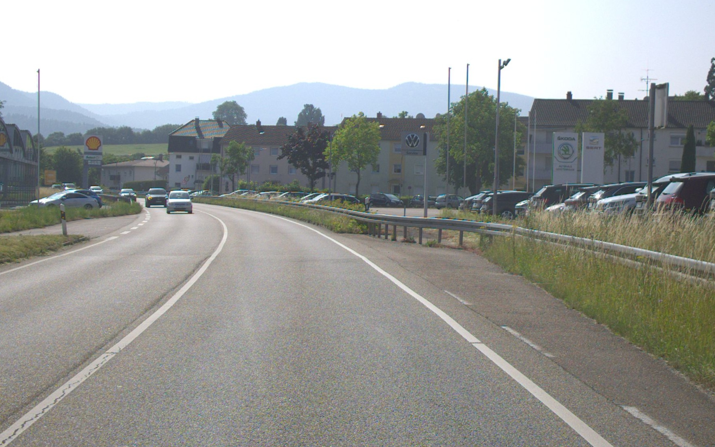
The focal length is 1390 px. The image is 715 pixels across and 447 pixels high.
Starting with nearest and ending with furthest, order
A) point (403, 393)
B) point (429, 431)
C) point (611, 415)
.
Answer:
point (429, 431) → point (611, 415) → point (403, 393)

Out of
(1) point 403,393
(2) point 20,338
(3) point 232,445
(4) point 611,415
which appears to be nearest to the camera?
(3) point 232,445

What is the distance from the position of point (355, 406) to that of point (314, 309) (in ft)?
27.9

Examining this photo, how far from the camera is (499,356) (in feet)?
43.5

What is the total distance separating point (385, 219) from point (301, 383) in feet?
120

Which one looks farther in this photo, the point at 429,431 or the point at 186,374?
the point at 186,374

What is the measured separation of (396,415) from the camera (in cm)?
972

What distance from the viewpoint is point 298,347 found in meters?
13.9

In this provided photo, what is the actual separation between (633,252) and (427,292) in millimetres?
3861

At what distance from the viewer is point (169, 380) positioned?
11.4m

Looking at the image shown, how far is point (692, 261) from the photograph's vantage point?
17.0 meters

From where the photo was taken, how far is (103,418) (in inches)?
371

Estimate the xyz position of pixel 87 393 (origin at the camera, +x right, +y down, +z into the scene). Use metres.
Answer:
(-2.05, 1.28, 10.56)

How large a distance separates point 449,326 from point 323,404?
6178 mm

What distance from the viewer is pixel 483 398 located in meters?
10.6

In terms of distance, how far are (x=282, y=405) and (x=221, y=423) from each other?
927 millimetres

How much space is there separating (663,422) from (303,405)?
256cm

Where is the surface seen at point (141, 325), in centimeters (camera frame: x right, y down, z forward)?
(-251, 118, 1610)

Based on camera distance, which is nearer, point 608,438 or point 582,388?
point 608,438

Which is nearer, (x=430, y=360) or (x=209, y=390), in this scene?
(x=209, y=390)

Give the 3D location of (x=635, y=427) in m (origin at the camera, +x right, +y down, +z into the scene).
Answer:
(1.86, 1.36, 9.31)

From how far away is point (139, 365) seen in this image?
12.4 m

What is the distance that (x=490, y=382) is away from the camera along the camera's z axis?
11457 millimetres
